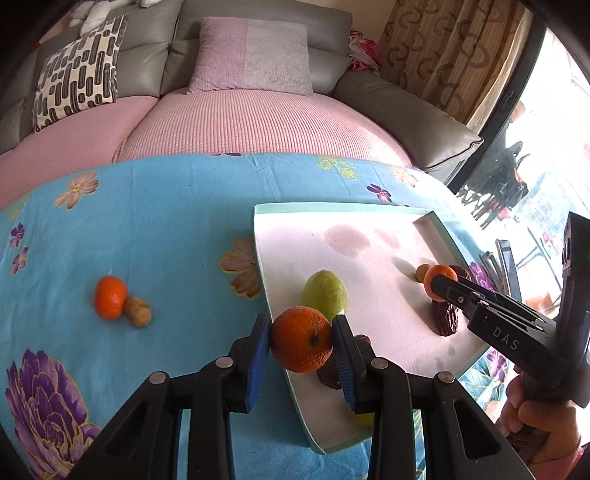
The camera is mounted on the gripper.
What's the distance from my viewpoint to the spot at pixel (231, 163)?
Maybe 305 mm.
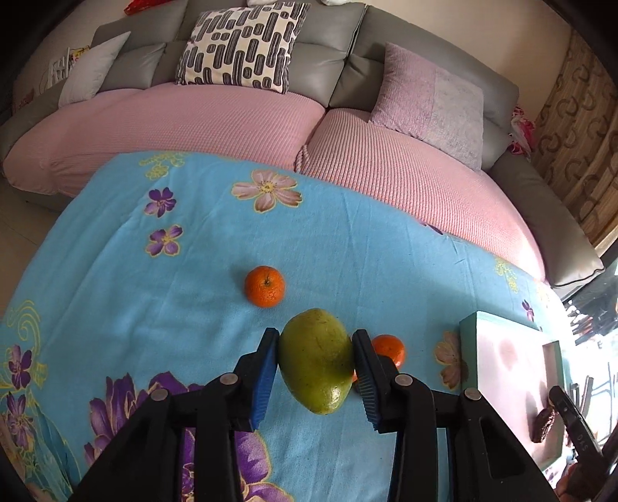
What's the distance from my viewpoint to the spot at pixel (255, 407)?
Maybe 67 mm.
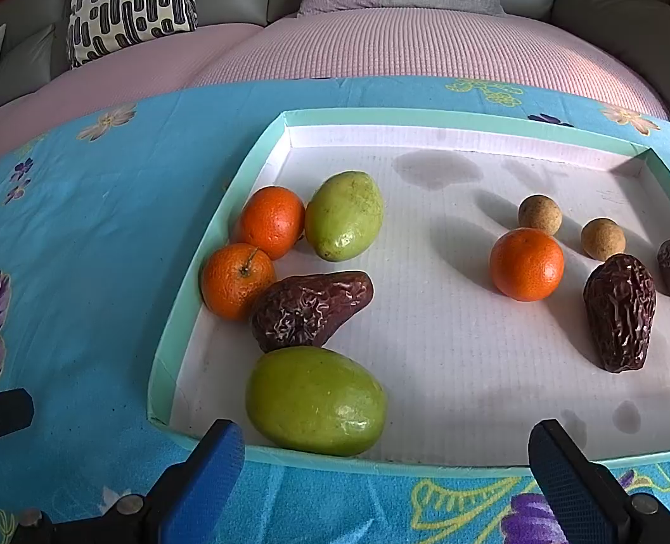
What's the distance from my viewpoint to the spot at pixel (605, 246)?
Maybe 175 mm.
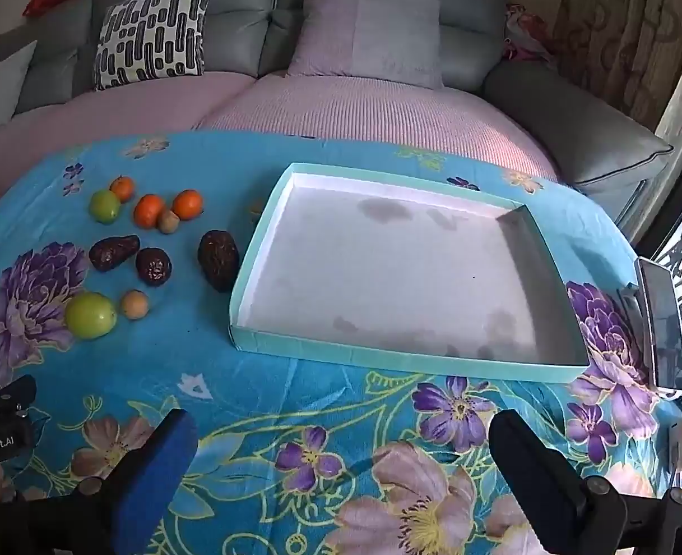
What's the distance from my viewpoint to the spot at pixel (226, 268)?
Maybe 286 mm.
